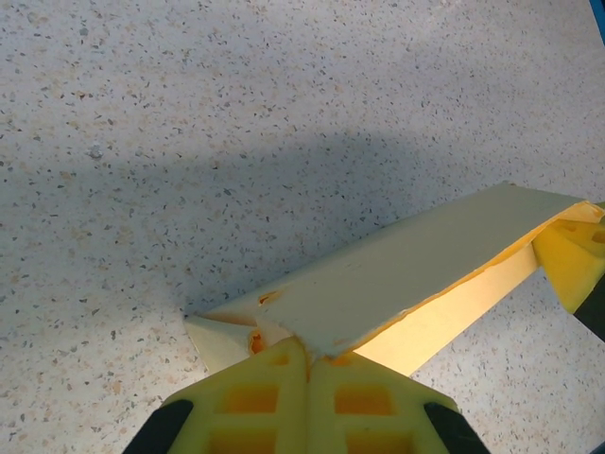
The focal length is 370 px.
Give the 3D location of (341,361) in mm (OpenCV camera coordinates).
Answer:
(8, 29, 78)

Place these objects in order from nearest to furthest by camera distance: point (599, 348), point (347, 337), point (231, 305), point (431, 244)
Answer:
point (347, 337) → point (431, 244) → point (231, 305) → point (599, 348)

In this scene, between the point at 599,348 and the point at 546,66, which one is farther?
the point at 546,66

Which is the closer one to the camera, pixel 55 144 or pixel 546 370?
pixel 55 144

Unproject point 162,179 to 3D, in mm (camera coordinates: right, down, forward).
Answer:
(-79, -26, 206)

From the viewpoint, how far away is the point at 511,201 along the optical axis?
155 millimetres

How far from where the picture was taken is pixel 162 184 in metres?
0.205

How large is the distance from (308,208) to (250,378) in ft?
0.584

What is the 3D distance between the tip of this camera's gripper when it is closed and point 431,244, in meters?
0.067

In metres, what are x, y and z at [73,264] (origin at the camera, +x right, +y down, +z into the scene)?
(-0.112, 0.018, 0.178)

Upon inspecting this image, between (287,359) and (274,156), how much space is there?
17.8 centimetres

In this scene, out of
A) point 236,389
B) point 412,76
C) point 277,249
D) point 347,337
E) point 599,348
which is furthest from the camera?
point 599,348

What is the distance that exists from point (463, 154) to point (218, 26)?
8.94 inches

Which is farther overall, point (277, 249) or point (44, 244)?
point (277, 249)

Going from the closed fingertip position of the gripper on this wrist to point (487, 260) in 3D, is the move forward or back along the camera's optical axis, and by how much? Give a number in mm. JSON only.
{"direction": "forward", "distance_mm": 23}

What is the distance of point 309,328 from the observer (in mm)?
96

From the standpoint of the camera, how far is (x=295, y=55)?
0.873ft

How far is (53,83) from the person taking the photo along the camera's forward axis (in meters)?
0.191

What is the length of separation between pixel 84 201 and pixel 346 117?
7.19 inches

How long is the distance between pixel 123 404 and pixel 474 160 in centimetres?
32.2

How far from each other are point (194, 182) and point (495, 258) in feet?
0.528

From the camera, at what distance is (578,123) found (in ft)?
1.423

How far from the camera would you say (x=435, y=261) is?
0.121 meters

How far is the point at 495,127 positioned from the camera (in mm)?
357

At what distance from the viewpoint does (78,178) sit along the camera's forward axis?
0.613 ft

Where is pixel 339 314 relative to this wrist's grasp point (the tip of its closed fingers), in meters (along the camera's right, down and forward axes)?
(0.009, -0.010, 0.007)

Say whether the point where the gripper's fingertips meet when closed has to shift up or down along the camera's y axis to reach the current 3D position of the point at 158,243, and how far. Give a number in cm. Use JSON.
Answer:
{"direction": "up", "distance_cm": 2.5}
